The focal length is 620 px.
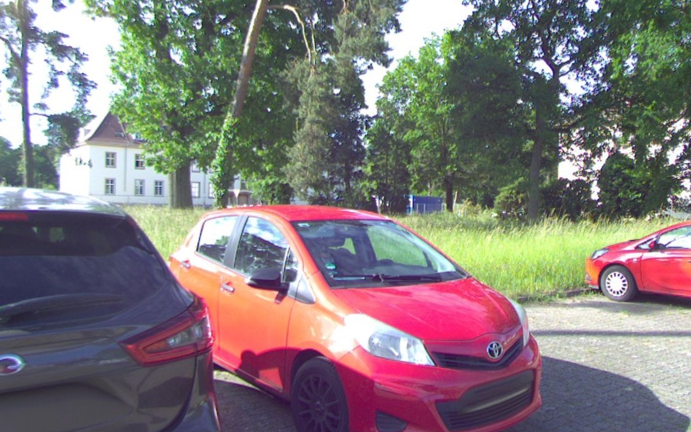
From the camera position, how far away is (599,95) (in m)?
30.7

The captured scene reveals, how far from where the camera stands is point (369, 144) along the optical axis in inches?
2228

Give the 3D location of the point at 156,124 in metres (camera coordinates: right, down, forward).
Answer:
(-9.30, -4.37, 31.08)

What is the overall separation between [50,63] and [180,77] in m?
19.9

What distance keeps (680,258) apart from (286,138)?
22.6m

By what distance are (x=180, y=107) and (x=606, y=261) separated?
27.1m

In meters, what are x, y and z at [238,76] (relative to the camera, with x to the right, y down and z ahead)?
(-4.53, -5.76, 26.59)

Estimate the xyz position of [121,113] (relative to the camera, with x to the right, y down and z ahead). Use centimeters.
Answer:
(-1117, -492, 3152)

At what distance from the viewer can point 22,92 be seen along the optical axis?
40.0 m

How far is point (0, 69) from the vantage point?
41525 mm

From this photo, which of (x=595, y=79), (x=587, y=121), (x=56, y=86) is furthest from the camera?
(x=56, y=86)

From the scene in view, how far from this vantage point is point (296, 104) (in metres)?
27.3

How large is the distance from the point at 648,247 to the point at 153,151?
78.3 feet

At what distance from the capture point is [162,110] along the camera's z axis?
95.7 feet

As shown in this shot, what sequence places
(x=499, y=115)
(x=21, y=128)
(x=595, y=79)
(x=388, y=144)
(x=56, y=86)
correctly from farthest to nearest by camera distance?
(x=388, y=144) > (x=56, y=86) > (x=21, y=128) > (x=499, y=115) > (x=595, y=79)

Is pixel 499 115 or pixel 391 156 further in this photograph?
pixel 391 156

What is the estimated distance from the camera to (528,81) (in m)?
30.0

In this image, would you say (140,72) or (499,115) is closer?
(140,72)

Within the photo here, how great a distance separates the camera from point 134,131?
31200 mm

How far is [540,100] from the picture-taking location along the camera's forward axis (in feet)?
95.3

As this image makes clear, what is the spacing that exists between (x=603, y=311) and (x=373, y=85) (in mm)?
47755

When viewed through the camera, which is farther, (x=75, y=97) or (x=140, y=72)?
(x=75, y=97)

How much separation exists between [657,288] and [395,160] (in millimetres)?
46829
